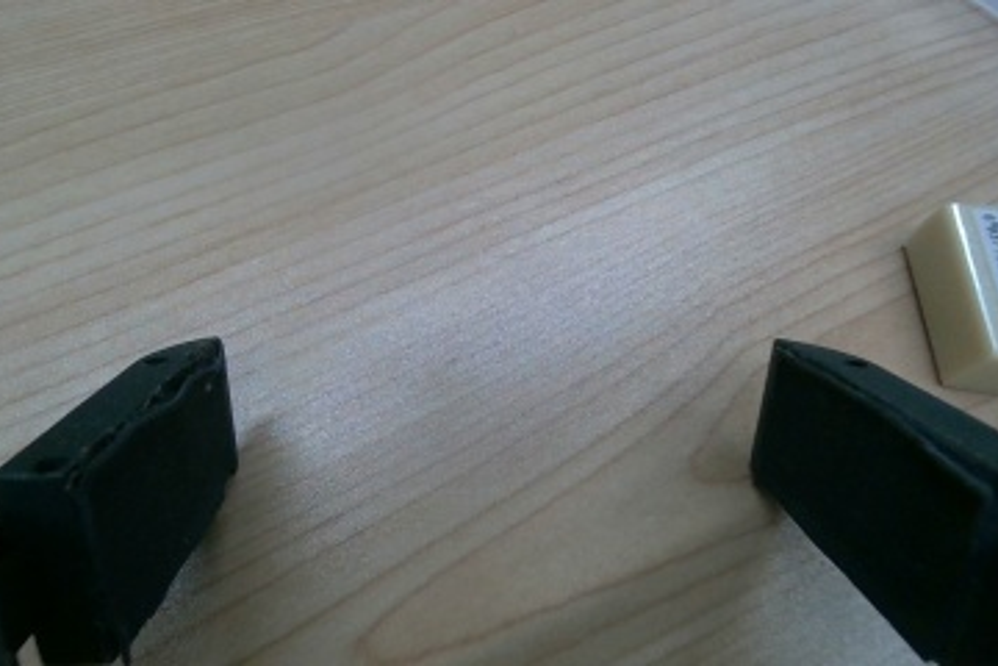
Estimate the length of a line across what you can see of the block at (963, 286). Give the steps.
True span ≈ 3.4 cm
Edge pixels: (963, 203), (963, 389)
Apparent span = 389 − 203 = 186 px
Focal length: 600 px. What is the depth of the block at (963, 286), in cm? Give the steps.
Depth = focal length × true span / apparent span = 600 × 3.4 / 186 = 11.0 cm
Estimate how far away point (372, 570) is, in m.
0.093
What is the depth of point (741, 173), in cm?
13.0
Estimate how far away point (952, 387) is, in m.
0.106
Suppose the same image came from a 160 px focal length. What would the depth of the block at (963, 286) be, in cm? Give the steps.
Depth = focal length × true span / apparent span = 160 × 3.4 / 186 = 2.9 cm
